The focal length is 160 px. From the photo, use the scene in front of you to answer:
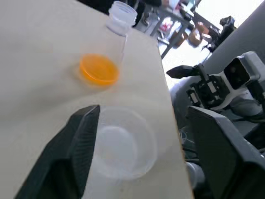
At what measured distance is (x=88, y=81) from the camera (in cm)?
32.7

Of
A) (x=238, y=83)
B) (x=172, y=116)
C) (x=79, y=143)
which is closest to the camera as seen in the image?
(x=79, y=143)

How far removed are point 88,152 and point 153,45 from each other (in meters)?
0.55

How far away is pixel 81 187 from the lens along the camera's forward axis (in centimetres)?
6.9

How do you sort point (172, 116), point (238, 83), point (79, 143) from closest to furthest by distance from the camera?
point (79, 143), point (238, 83), point (172, 116)

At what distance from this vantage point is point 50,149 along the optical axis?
6.1 centimetres

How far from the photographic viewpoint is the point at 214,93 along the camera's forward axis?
0.29m

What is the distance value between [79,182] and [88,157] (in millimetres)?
11

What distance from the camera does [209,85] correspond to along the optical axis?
11.24 inches

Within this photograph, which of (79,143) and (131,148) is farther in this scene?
(131,148)

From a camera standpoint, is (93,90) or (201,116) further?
(93,90)

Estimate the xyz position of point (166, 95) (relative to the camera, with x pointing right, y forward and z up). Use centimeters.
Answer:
(8.8, 42.7, 1.3)

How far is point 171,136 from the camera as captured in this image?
1.136 feet

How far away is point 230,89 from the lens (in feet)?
0.89

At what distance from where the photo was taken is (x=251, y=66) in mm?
236

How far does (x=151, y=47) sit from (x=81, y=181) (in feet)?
1.77

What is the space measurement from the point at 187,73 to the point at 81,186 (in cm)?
26.2

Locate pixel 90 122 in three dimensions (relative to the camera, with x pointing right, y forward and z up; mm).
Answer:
(-20, 80, -11)

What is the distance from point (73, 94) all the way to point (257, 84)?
29.7 centimetres

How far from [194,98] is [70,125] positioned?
275mm

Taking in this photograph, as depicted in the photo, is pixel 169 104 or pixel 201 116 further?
pixel 169 104

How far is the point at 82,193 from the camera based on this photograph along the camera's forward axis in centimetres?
7.0
